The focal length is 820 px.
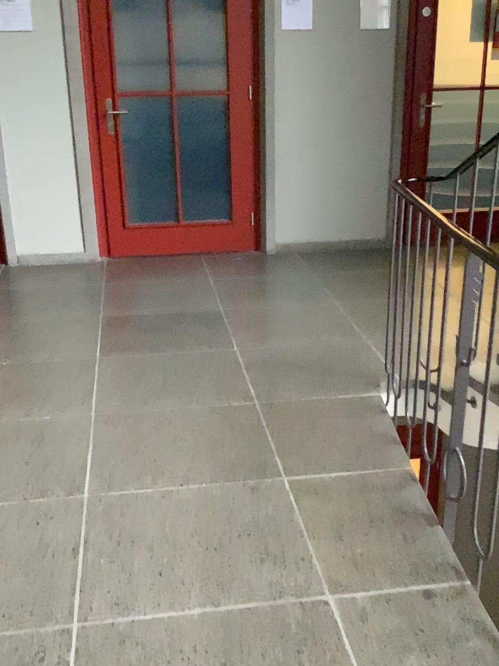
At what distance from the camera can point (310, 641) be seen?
2076mm

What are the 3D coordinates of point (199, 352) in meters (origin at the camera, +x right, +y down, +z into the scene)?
(-0.25, 0.09, 4.09)

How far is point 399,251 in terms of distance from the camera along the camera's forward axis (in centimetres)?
316

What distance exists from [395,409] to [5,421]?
5.15 feet

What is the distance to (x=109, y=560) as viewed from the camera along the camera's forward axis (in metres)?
2.42

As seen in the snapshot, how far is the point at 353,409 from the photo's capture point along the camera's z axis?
11.2 feet

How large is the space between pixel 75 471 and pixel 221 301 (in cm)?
214

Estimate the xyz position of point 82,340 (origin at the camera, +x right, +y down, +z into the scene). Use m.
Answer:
(-0.86, 0.04, 4.26)

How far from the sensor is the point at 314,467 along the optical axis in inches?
116

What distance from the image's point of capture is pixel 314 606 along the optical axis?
2.20m

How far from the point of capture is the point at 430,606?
2.19 metres

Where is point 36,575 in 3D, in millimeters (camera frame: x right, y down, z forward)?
(-613, 698, 2350)

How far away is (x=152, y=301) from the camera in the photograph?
491 cm

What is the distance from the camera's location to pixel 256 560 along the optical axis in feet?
7.93

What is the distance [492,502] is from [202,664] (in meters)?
0.86
